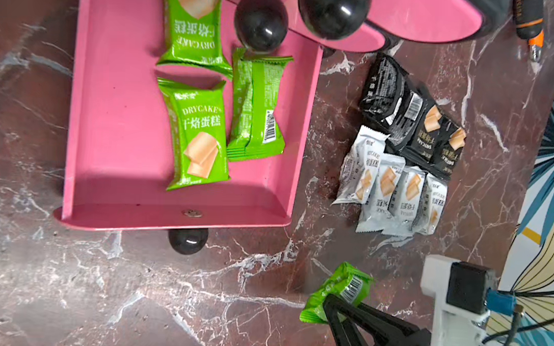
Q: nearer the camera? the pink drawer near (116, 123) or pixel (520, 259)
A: The pink drawer near (116, 123).
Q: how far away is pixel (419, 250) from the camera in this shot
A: About 50.0cm.
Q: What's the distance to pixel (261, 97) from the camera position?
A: About 26.8cm.
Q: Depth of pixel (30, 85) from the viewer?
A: About 21.3cm.
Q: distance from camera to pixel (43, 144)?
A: About 22.2cm.
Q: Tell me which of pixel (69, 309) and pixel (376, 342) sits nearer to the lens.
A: Pixel (69, 309).
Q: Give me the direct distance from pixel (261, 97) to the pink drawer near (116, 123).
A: About 10.7cm.
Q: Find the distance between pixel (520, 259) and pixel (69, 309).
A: About 80.9cm.
